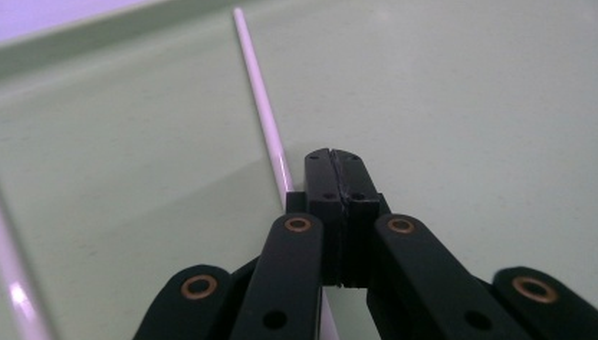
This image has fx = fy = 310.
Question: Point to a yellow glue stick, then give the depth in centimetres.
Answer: I don't see a yellow glue stick.

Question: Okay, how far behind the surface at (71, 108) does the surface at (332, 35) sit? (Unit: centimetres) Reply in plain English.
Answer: About 3.2 cm.

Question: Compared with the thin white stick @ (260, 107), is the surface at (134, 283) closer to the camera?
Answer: Yes.

